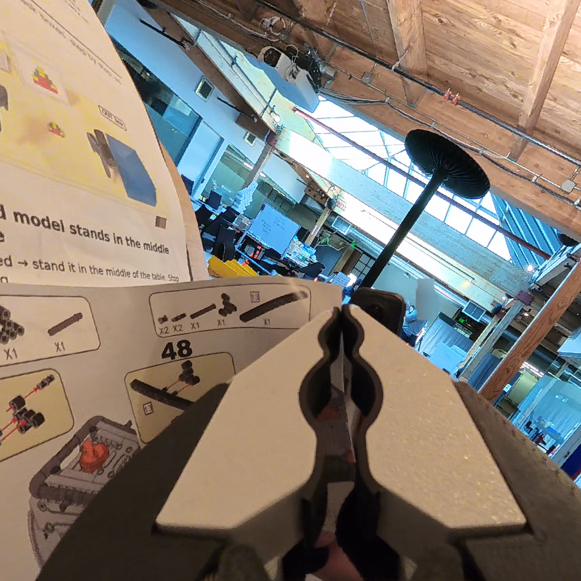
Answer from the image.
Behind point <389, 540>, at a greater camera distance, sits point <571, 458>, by 394.0 centimeters.
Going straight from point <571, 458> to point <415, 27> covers 490.6 centimeters.
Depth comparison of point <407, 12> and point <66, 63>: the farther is point <407, 12>.
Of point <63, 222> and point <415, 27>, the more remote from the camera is point <415, 27>.
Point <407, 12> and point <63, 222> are 406.6 centimeters apart.
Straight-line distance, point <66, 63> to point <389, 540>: 20.0 centimeters.
